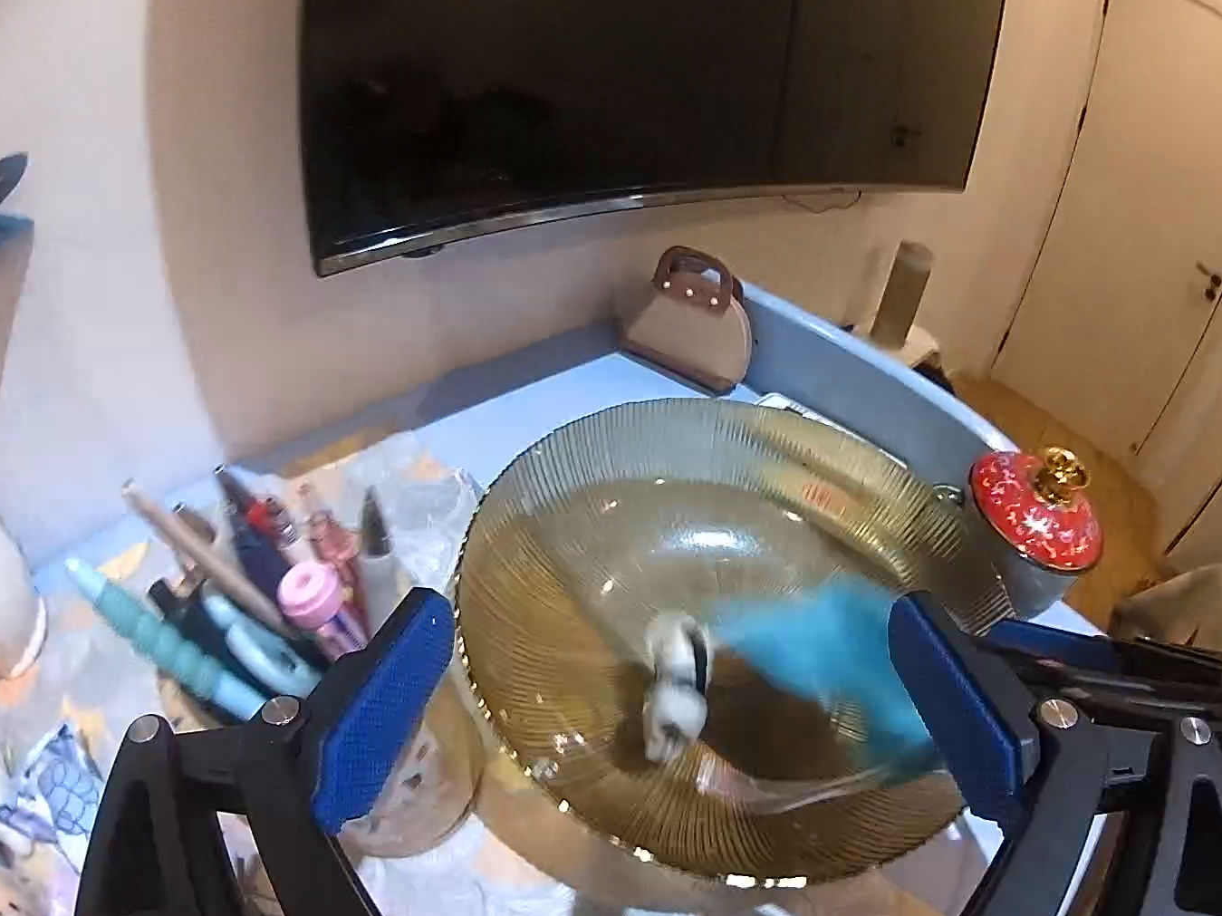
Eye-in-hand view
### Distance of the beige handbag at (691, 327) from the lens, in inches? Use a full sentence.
The beige handbag at (691, 327) is at a depth of 18.6 inches.

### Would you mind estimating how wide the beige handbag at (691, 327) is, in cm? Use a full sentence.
The estimated width of the beige handbag at (691, 327) is 9.9 centimetres.

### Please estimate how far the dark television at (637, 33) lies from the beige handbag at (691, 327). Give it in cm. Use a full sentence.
The direct distance between the dark television at (637, 33) and the beige handbag at (691, 327) works out to 25.3 centimetres.

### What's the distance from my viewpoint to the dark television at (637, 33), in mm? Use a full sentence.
The dark television at (637, 33) has a depth from the camera of 273 millimetres.

